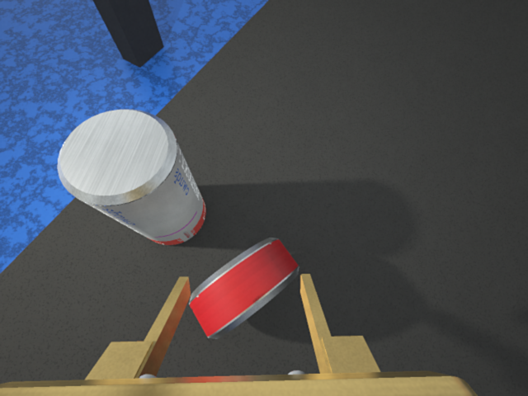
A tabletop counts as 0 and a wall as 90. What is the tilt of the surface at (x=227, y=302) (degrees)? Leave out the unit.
23
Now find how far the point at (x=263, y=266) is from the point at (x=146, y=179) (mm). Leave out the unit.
89
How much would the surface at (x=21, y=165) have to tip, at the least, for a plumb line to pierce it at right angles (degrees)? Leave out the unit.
0
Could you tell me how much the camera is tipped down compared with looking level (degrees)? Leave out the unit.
68
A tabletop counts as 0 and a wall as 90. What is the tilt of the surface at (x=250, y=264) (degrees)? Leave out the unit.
11
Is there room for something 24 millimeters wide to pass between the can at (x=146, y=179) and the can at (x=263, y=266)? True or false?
true
